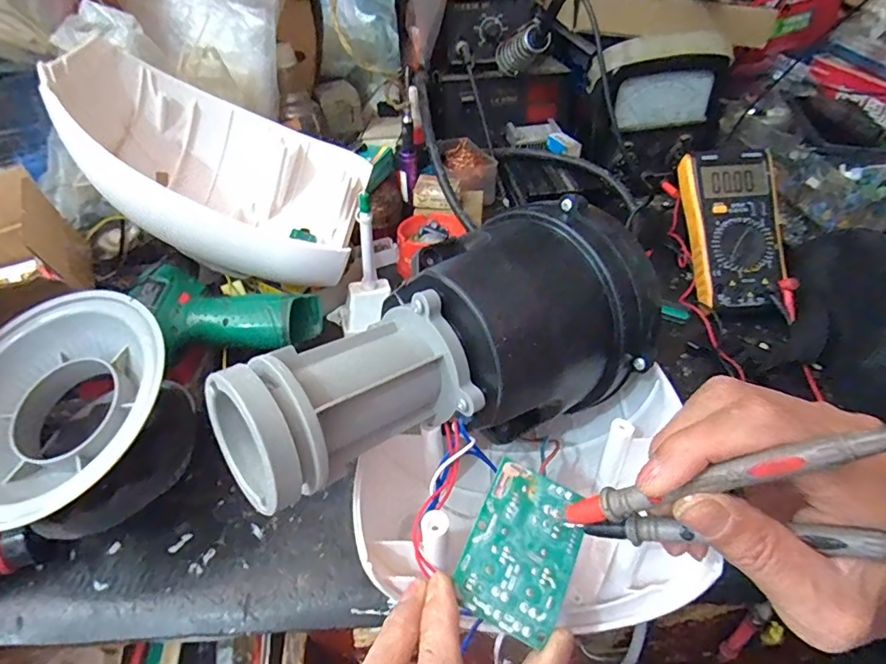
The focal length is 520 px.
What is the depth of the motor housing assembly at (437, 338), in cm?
29.3
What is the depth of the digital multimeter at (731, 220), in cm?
51.5
